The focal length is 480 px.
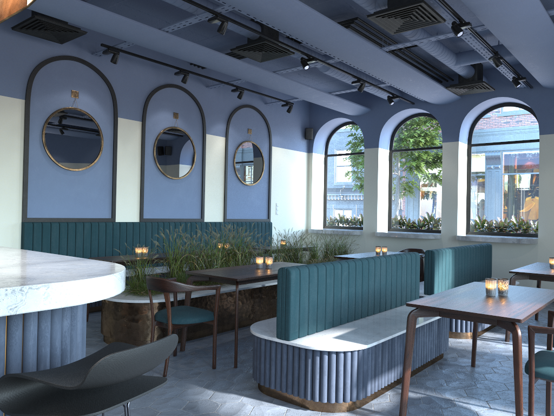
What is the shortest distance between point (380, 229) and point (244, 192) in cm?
287

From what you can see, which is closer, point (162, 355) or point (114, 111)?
point (162, 355)

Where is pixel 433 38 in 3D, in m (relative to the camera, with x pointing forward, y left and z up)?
(5.83, -1.90, 2.06)

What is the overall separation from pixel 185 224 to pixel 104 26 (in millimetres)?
3469

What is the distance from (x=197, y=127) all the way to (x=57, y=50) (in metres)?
2.53

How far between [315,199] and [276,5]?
6.31 metres

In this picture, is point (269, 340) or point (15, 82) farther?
point (15, 82)

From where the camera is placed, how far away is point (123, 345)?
1.65m

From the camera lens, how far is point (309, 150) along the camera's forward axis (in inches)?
421

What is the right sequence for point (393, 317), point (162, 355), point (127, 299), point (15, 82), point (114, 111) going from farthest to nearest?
point (114, 111) → point (15, 82) → point (127, 299) → point (393, 317) → point (162, 355)

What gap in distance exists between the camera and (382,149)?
32.0 feet

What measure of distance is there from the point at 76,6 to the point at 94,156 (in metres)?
2.27

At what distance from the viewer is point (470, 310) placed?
9.70ft

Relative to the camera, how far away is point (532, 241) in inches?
302

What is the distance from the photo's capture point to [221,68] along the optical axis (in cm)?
687

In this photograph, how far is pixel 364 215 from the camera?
32.1 feet

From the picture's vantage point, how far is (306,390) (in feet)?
10.6

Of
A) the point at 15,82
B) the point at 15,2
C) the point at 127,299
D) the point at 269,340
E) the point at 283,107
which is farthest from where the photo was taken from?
the point at 283,107

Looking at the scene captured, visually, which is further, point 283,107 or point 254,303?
point 283,107

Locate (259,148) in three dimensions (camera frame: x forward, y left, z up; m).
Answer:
(9.41, 0.33, 1.17)

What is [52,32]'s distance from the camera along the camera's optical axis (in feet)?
18.7

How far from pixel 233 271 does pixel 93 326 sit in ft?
6.49

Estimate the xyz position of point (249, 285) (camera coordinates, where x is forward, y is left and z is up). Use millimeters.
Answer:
(5609, 326, -908)
